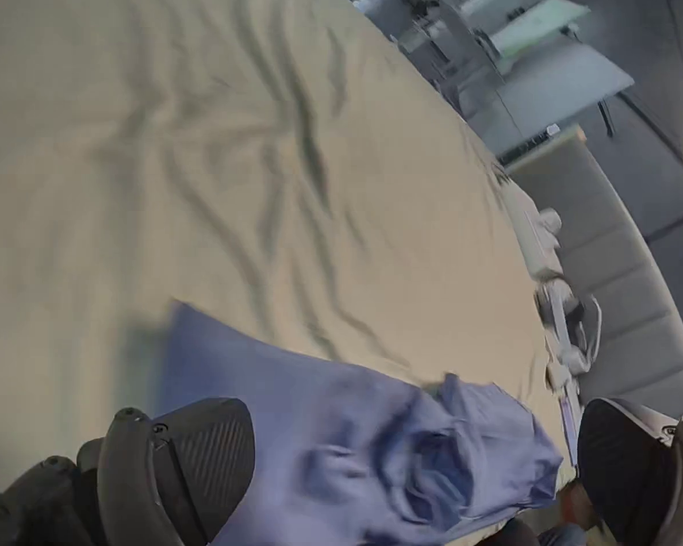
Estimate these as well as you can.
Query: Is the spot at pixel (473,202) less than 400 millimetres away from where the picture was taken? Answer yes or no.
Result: no
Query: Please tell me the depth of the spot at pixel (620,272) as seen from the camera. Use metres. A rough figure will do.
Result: Roughly 0.74 metres from the viewpoint.
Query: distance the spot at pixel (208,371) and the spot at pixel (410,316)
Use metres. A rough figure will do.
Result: Close to 0.22 metres.
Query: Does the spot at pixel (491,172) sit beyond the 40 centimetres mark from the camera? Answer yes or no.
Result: yes
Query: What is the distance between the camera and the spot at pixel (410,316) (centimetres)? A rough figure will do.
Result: About 34 centimetres.
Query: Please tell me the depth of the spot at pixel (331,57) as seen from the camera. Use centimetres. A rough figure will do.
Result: Roughly 46 centimetres from the viewpoint.
